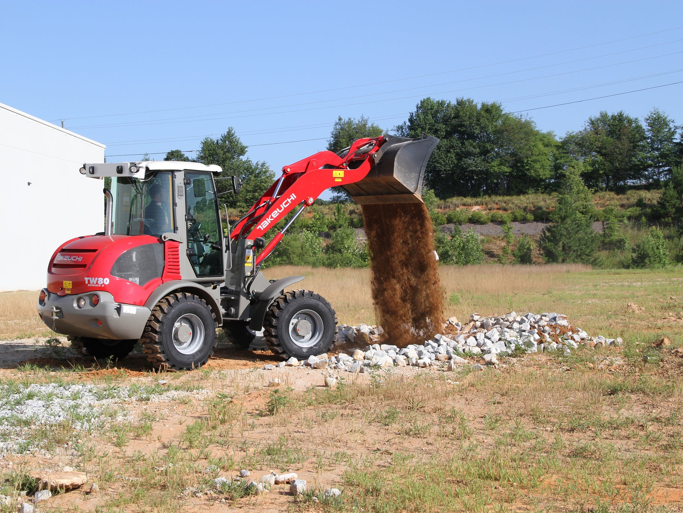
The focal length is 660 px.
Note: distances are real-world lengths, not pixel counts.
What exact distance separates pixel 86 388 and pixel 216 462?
3203mm

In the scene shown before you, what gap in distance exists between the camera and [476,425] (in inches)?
248

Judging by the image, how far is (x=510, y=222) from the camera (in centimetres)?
4782

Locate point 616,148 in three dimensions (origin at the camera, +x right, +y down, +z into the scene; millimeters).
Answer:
(26008, -10204, 61948)

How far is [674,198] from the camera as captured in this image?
41.8 metres

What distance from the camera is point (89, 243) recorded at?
865 cm

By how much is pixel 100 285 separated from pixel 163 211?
137 cm

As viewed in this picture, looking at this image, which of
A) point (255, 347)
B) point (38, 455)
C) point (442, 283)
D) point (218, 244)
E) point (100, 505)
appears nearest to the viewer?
point (100, 505)

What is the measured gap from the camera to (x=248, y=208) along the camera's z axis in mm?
38683

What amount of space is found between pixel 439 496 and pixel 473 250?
2961 cm

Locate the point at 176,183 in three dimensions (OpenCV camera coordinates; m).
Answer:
(-2.24, -1.00, 9.00)

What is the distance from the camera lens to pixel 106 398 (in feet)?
24.0

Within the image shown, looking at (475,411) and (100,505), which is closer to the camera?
(100,505)

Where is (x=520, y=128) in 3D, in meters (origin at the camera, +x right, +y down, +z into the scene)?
(18.40, -13.16, 67.41)

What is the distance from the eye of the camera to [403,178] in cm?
1026

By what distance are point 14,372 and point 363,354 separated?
4809 millimetres

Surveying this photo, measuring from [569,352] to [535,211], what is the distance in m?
40.7

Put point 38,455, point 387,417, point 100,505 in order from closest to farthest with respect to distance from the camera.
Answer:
point 100,505 → point 38,455 → point 387,417

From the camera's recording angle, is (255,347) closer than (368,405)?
No

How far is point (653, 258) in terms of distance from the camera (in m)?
32.8

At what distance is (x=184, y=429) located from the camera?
20.6ft

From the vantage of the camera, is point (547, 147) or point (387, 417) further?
point (547, 147)

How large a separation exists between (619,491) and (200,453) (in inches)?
126
